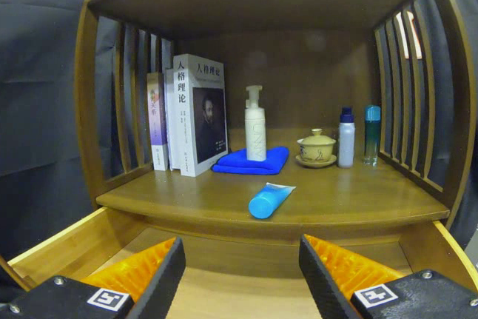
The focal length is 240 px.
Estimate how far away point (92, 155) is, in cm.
33.7
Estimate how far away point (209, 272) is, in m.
0.318
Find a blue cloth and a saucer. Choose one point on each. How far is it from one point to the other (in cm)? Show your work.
Blue cloth: at (233, 163), depth ≈ 48.4 cm
Saucer: at (308, 164), depth ≈ 47.2 cm
Offset in the image plane ≈ 15.2 cm
Depth offset = 48.4 - 47.2 = 1.2 cm
Straight-line distance = √(offset in the image plane² + depth offset²) = √(15.2² + 1.2²) = 15.2 cm
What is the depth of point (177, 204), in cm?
33.3
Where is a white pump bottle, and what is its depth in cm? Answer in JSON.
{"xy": [256, 146], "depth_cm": 51.2}
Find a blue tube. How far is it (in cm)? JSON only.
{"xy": [266, 201], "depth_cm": 27.7}
